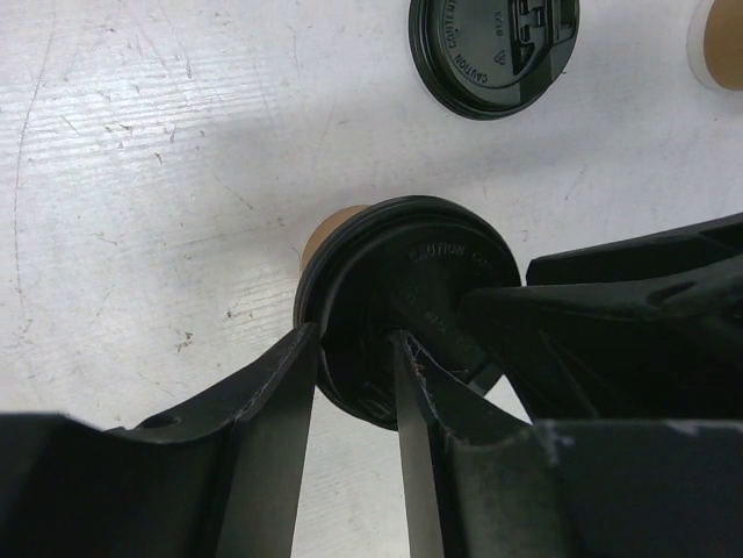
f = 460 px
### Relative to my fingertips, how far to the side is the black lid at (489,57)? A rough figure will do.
Best guess: 63 millimeters to the right.

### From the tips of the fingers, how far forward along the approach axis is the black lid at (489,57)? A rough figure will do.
152 millimeters ahead.

